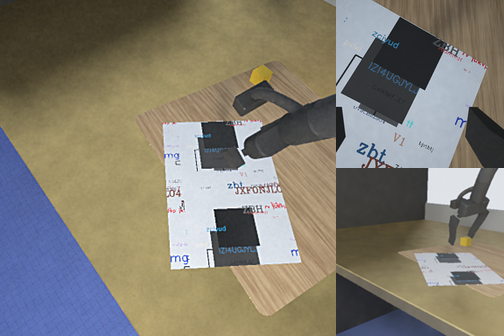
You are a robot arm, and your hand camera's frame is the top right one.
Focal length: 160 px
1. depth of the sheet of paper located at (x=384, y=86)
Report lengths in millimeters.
175 millimetres
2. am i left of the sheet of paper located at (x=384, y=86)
no
